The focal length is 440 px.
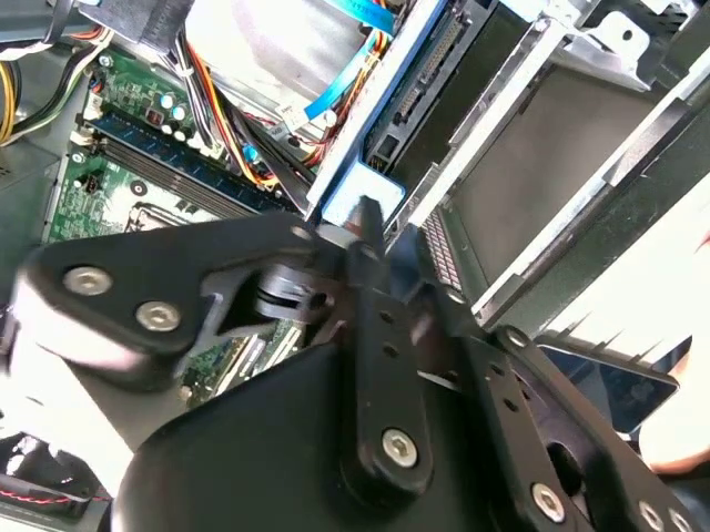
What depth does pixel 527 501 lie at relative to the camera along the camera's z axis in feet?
0.206

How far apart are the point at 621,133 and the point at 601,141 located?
11mm

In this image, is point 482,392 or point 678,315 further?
point 678,315

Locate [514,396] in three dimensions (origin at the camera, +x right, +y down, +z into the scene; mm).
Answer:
(32, 26, 86)

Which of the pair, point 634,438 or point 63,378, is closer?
point 63,378

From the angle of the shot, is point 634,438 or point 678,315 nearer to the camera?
point 678,315

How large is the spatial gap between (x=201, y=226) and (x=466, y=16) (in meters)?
0.108

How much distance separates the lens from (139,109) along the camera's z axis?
11.28 inches

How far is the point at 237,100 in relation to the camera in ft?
0.969

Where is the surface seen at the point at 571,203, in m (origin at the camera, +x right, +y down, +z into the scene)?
(0.077, -0.021, 0.154)

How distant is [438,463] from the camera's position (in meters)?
0.073

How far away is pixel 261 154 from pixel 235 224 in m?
0.152

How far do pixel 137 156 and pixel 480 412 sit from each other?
293mm

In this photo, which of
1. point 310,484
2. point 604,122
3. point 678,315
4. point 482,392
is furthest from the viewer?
point 678,315

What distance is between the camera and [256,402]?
0.226ft

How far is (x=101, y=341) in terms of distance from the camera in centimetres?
6.3

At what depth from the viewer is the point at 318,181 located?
0.176 m

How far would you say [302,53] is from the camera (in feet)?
0.932

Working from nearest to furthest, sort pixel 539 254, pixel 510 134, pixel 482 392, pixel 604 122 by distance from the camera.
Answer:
pixel 482 392
pixel 539 254
pixel 604 122
pixel 510 134

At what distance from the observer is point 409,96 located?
6.04 inches

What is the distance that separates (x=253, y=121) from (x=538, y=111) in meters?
0.165

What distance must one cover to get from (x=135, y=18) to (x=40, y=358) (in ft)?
0.205

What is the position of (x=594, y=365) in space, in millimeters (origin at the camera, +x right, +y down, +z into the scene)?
(220, 93, 399)
